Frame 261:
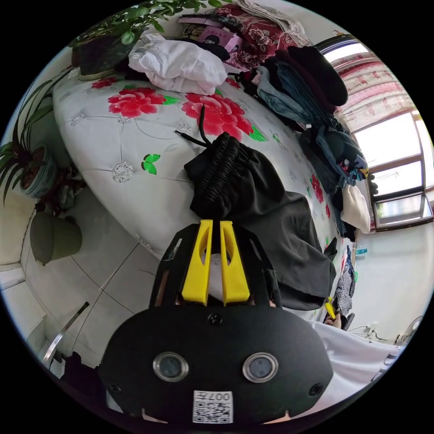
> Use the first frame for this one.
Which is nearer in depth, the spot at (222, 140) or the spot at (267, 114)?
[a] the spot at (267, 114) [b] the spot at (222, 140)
b
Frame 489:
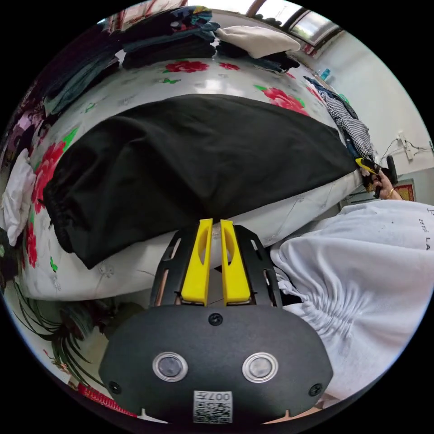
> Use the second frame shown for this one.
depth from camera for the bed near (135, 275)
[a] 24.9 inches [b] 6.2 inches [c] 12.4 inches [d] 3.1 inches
b
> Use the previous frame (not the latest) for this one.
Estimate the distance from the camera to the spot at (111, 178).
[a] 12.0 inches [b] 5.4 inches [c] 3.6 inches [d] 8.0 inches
b
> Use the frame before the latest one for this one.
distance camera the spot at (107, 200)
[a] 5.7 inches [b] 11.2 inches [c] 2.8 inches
a
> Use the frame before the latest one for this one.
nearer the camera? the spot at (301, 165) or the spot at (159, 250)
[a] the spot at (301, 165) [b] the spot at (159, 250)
b
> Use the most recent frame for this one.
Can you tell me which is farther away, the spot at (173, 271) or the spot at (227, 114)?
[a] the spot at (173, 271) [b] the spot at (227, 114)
b
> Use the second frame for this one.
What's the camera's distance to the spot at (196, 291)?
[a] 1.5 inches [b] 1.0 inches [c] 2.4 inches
c
